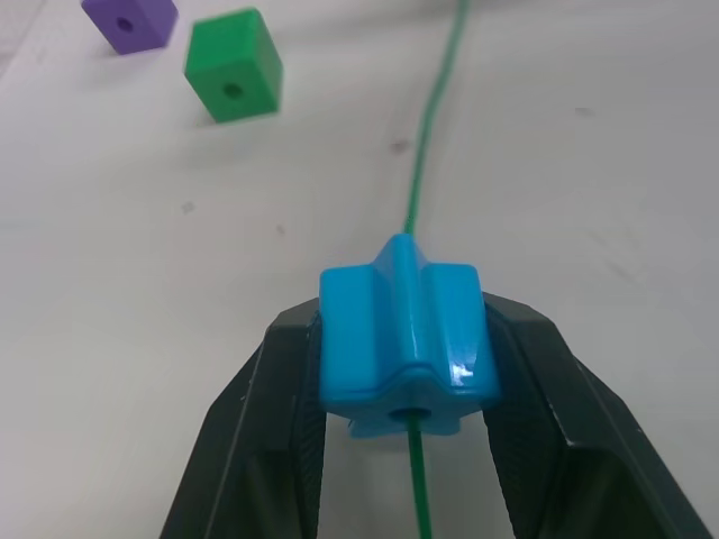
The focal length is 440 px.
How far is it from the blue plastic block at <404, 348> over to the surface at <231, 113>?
5.8 inches
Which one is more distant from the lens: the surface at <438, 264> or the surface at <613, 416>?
the surface at <438, 264>
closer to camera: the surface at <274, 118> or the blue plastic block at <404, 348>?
the blue plastic block at <404, 348>
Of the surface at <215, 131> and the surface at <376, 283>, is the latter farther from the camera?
no
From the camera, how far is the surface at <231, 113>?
7.2 inches
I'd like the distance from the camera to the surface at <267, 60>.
6.9 inches
